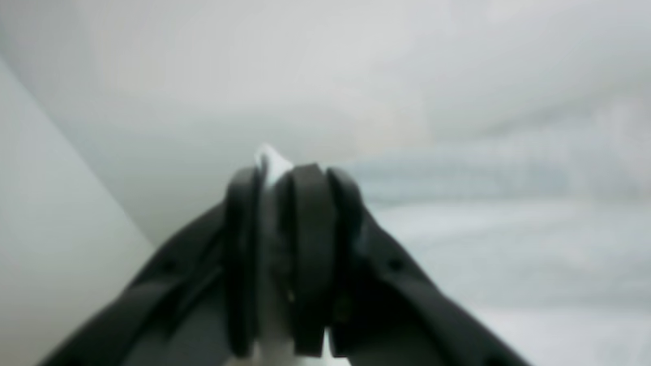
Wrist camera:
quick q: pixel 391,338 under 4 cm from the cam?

no

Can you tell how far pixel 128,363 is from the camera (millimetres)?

Looks like 59 mm.

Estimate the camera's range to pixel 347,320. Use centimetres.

Around 9.4 cm.

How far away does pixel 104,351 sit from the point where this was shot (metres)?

Depth: 0.060 m.

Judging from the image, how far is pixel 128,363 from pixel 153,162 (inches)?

Looks like 19.8 in.

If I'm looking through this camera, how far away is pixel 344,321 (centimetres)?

Approximately 9.5 cm.

